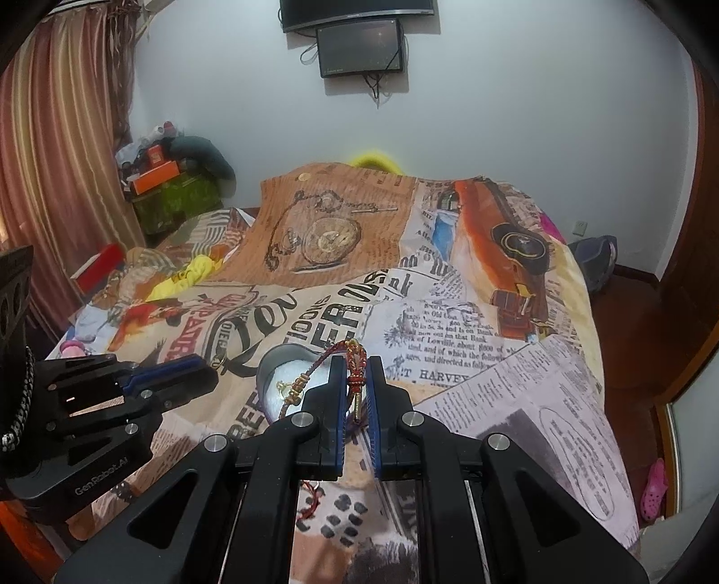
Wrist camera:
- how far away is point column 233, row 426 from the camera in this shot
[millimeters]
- 208 millimeters from the camera.
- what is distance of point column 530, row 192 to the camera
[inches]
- About 45 inches.
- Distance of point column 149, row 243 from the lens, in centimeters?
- That's 147 centimeters.
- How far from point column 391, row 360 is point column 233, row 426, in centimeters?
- Somewhere around 16 centimeters.
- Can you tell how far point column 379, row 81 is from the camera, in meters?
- Its depth is about 1.02 meters.
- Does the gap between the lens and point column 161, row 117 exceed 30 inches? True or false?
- True.
